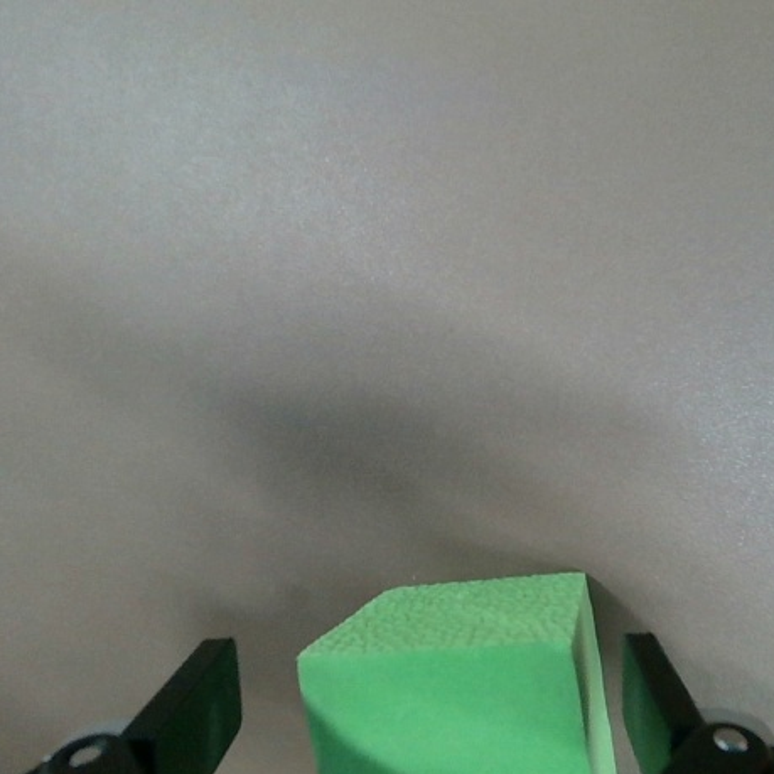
Guess how far the green block at (456,695) is from the lens. Answer in inches. Reply in plain English.
Depth: 5.1 inches.
